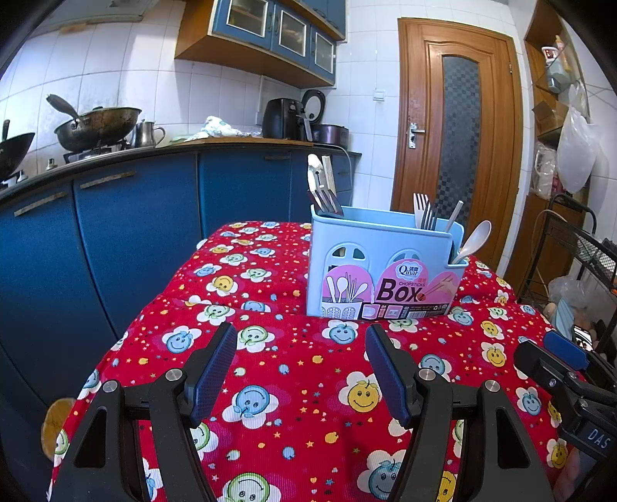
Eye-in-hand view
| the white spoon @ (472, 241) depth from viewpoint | 0.24 meters |
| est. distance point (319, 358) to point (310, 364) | 0.01 meters |
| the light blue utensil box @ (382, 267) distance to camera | 0.23 meters |
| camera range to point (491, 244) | 1.21 meters |
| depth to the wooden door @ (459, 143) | 1.11 meters |
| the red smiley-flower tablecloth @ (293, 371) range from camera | 0.18 meters |
